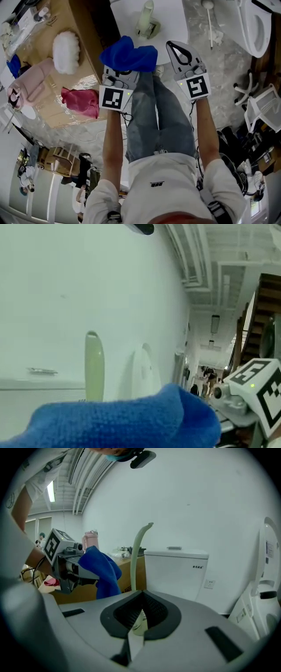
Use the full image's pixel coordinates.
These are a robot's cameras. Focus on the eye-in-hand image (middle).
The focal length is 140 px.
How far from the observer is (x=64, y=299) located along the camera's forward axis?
57.8cm

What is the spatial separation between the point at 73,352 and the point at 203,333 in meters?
5.530

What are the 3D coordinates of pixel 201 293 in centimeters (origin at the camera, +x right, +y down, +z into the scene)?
(143.6, -103.1, 337.0)

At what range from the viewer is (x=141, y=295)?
4.135ft

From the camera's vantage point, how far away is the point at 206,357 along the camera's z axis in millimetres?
7155

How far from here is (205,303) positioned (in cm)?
370.5

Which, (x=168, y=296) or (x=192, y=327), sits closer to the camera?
(x=168, y=296)

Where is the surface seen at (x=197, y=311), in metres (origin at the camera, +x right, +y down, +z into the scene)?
(1.653, -0.743, 4.162)

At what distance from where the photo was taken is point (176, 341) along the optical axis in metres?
2.568

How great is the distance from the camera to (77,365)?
2.020 feet

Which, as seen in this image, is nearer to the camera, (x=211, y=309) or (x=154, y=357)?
(x=154, y=357)

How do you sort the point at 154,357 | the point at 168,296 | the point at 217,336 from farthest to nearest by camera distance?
the point at 217,336 → the point at 168,296 → the point at 154,357

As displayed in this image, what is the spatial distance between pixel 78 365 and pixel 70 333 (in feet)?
0.556

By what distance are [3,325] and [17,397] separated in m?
0.302

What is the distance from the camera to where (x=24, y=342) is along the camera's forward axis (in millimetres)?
398

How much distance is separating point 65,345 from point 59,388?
30.4 centimetres

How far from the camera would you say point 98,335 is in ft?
2.524
